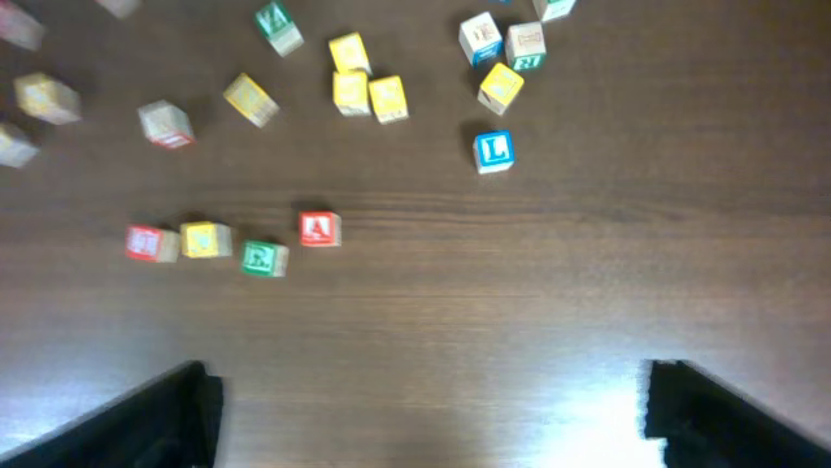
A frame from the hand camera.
For alignment with the pale neighbour block at (384, 89), is a rightward move of the end effector required? -> no
In the image, to point at the pale neighbour block at (384, 89), up or down for the end effector? -> up
In the image from the wrist camera, what shift lines the gripper up on the cube at (481, 38)? -> 2.5 inches to the right and 2.9 inches up
Forward distance along the gripper's axis, fingertips to the pale neighbour block at (384, 89)? -> 13.7 inches
